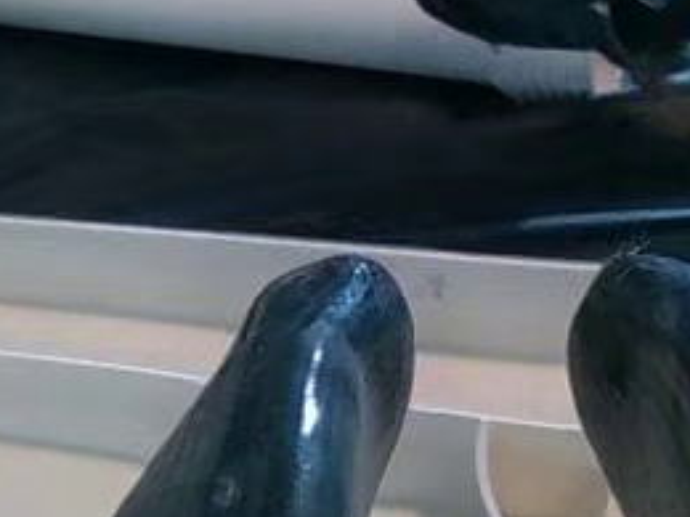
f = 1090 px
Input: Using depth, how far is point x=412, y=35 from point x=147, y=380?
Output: About 179mm.
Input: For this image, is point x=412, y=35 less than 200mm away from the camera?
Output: No.
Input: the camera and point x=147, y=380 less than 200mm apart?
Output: No.
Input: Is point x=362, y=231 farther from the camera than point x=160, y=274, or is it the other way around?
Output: Looks like point x=362, y=231.
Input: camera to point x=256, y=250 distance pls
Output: The depth is 277mm.
